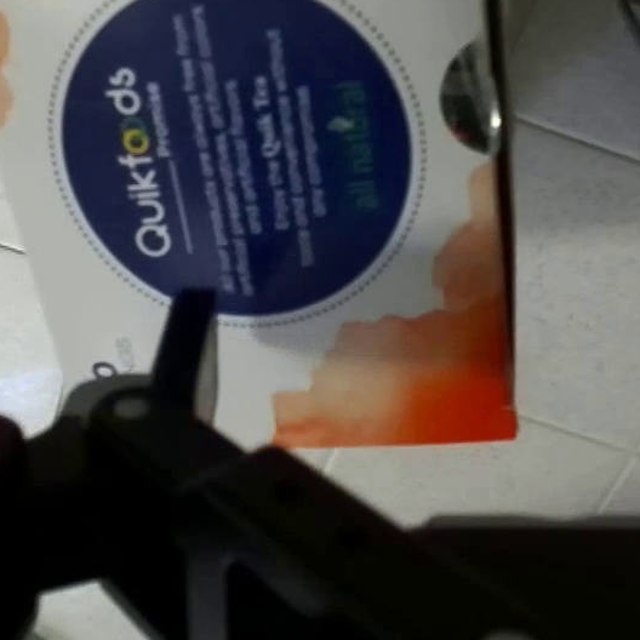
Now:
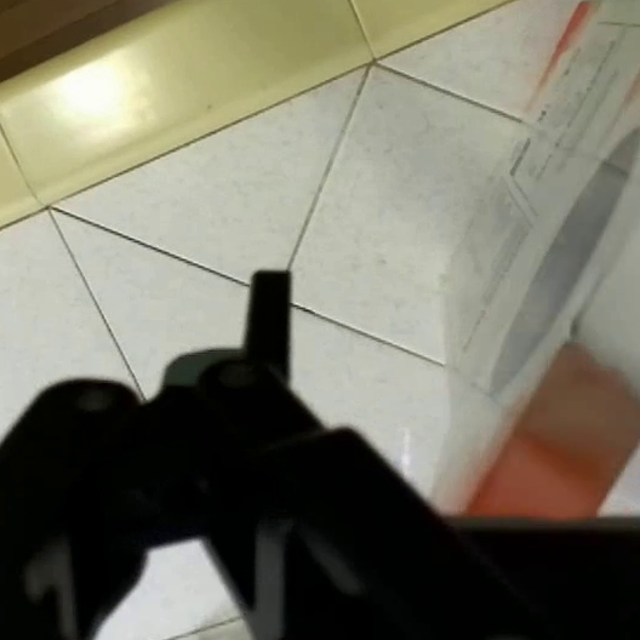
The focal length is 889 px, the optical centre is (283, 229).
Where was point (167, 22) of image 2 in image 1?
out of view
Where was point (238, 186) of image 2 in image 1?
out of view
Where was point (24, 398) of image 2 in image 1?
out of view
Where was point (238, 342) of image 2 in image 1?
out of view
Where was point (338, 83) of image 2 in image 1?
out of view
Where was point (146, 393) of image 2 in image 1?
out of view
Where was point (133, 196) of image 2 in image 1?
out of view
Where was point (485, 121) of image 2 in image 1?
out of view
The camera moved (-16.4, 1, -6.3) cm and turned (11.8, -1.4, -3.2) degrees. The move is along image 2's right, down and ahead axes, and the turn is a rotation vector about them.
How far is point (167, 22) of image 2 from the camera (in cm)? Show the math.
Same point in image 1: out of view, so can't triangulate
Depth ≈ 35.8 cm
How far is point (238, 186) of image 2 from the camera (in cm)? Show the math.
Same point in image 1: out of view, so can't triangulate
Depth ≈ 37.7 cm
